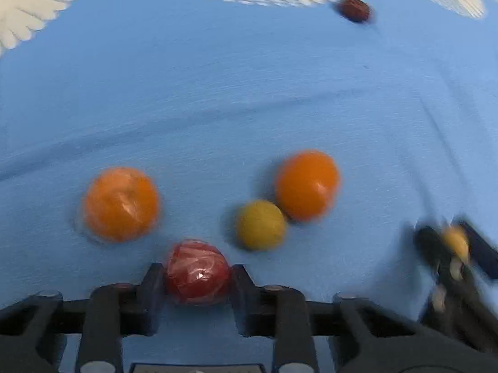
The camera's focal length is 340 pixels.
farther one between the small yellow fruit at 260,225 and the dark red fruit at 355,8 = dark red fruit
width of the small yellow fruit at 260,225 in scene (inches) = 1.1
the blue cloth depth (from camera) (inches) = 8.3
